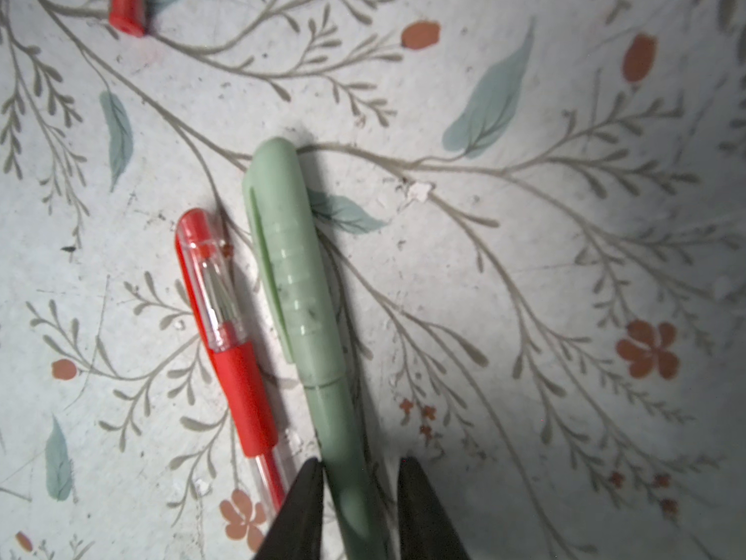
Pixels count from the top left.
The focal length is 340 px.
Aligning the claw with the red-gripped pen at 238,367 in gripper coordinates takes 1.4 in left and 1.1 in up.
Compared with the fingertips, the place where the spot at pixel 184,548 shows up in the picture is lower.
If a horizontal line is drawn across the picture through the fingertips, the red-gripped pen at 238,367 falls above it.
